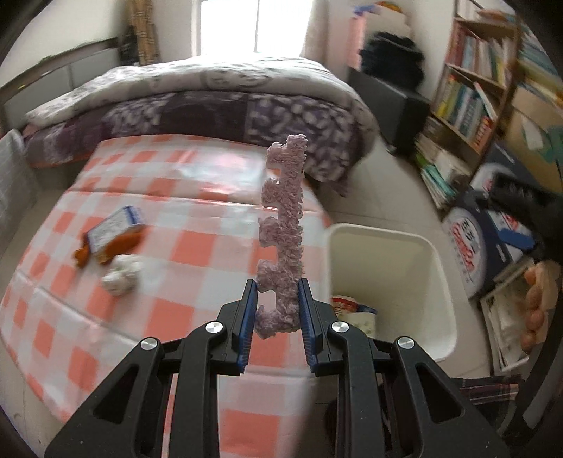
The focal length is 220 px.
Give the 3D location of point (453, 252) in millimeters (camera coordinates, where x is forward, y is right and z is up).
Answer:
(657, 708, -77)

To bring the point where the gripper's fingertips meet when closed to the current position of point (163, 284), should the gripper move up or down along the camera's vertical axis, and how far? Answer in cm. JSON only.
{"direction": "down", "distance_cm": 3.1}

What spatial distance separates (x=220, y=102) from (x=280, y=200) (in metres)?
0.49

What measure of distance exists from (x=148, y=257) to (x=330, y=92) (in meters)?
0.58

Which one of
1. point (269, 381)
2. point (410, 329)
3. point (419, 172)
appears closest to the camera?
point (269, 381)

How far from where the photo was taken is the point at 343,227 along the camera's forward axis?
1.091ft

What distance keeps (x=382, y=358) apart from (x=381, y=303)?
0.47 metres

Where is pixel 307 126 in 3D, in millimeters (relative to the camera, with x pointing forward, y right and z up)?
(486, 73, 263)

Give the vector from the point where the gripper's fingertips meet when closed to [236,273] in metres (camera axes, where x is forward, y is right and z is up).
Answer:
(0.142, -0.052, -0.016)

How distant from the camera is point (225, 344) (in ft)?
0.23

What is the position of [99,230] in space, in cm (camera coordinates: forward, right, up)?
(27.3, -29.7, 0.5)

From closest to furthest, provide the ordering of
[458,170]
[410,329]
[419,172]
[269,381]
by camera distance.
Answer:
[269,381]
[410,329]
[458,170]
[419,172]

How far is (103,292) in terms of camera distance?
0.23 meters

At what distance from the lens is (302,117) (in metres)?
0.48

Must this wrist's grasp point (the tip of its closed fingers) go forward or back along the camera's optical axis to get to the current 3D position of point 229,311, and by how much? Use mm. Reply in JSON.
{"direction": "back", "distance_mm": 41}

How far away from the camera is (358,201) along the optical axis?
0.80 metres

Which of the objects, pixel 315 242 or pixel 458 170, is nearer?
pixel 315 242

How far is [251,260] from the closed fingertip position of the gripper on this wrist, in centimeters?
15.9

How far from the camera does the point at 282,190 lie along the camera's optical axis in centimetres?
14.9

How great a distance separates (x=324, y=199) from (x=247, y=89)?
467mm

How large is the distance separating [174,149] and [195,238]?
0.29 metres

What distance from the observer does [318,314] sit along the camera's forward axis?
87 millimetres

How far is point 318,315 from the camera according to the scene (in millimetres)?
87

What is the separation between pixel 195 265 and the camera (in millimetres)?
273

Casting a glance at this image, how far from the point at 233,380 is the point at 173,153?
468 millimetres

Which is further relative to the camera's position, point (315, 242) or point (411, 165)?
point (411, 165)
